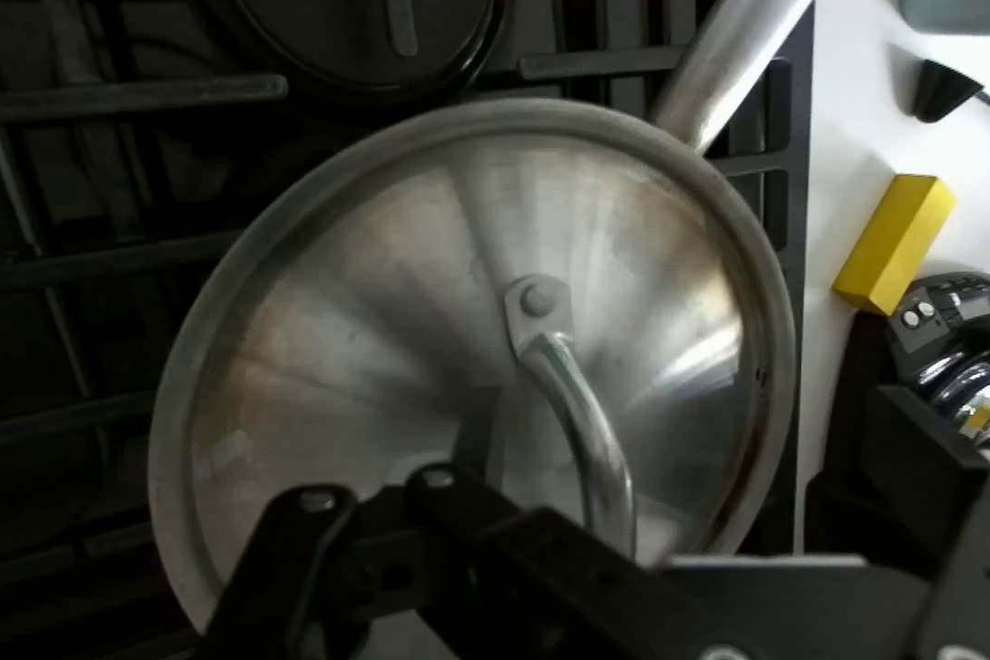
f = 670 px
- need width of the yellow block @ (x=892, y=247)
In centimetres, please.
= 3.8
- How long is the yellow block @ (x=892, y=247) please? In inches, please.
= 3.3
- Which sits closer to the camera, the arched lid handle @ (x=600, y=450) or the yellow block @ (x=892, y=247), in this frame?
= arched lid handle
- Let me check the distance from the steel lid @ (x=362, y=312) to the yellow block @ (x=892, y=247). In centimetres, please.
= 33.6
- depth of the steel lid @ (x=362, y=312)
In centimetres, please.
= 16.8
